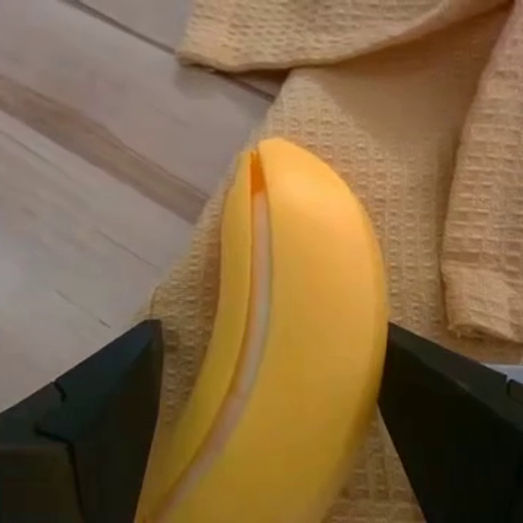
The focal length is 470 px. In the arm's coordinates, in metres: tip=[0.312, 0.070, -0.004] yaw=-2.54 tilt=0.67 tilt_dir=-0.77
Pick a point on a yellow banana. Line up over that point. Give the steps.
Yellow banana: at (278, 334)
Spot straight below the gripper: (278, 343)
Offset right in the image ≈ 0.002 m
Offset up in the image ≈ -0.001 m
Image right, in the arm's axes = (cos(yaw), sin(yaw)) = (cos(-2.54), sin(-2.54)) = (-0.824, -0.566)
Image up, in the arm's axes = (-sin(yaw), cos(yaw)) = (0.566, -0.824)
Move = offset right × image right + offset up × image up = 0.002 × (-0.824, -0.566) + (-0.001) × (0.566, -0.824) = (-0.002, 0.000) m
Target = tip + move = (0.312, 0.070) + (-0.002, 0.000) = (0.310, 0.070) m
Length of the move = √((-0.002)² + 0.000²) = 0.002 m
Lined up before the move (within 0.02 m)? 0.002 < 0.02, so yes
